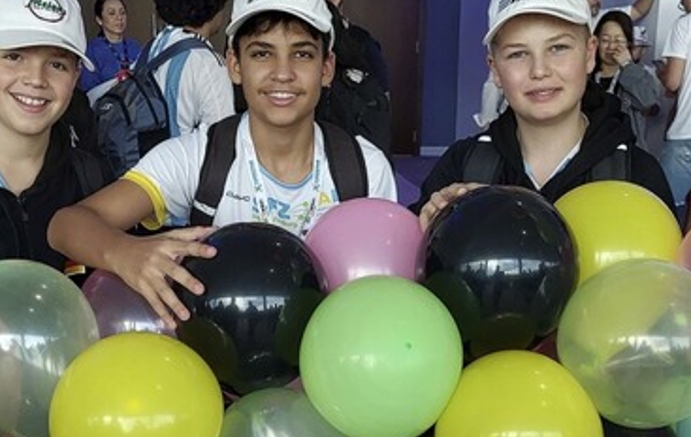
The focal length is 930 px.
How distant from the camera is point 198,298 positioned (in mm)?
1206

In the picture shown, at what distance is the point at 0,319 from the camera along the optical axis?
4.01 feet

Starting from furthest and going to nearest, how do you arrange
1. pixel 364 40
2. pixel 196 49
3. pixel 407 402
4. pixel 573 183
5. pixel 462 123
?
pixel 462 123 > pixel 364 40 > pixel 196 49 > pixel 573 183 > pixel 407 402

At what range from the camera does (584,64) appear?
1.62m

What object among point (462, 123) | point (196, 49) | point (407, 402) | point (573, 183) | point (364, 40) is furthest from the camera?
point (462, 123)

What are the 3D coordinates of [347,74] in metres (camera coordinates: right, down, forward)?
(0.01, -0.49, 3.20)

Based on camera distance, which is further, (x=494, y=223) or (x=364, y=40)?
(x=364, y=40)

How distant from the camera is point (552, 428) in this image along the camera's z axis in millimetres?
1117

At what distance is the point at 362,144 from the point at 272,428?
2.50 ft

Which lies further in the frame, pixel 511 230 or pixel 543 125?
pixel 543 125

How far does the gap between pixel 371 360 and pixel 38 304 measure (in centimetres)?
46

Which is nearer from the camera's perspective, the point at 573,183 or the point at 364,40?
the point at 573,183

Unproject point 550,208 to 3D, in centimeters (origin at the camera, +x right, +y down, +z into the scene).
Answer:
(28, -1, 125)

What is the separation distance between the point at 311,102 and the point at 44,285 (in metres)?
0.62

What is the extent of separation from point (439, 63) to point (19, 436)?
296 inches

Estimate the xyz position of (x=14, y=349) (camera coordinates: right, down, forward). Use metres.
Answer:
(-0.43, 0.17, 1.22)

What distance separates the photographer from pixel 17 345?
4.00 feet

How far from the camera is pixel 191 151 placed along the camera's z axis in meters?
1.71

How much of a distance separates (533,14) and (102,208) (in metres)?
0.79

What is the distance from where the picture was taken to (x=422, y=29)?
27.7 feet

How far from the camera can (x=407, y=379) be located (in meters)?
1.12

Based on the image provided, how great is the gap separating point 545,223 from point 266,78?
2.19 feet

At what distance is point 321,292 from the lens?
1.26 meters
